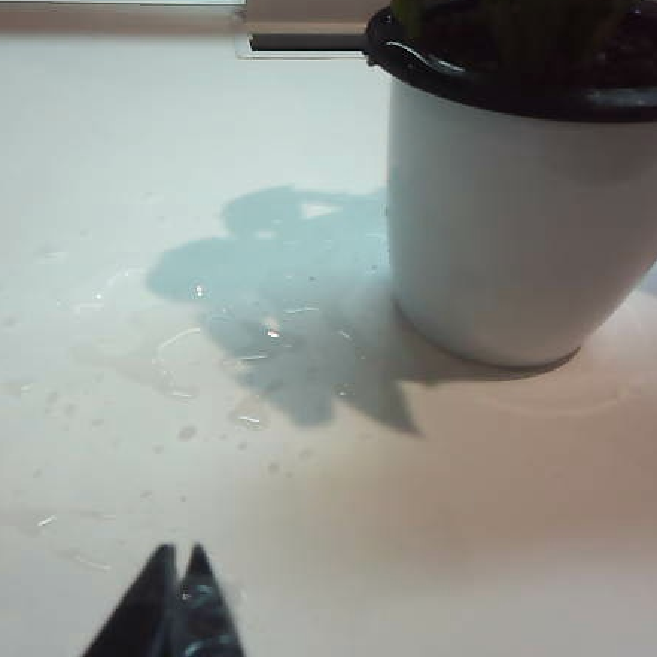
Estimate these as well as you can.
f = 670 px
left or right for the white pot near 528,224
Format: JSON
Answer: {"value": "right"}
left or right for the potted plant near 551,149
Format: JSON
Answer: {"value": "right"}
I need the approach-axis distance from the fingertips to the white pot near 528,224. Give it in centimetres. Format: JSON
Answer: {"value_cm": 15.2}
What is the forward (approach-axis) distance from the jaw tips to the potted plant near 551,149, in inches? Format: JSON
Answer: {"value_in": 5.6}
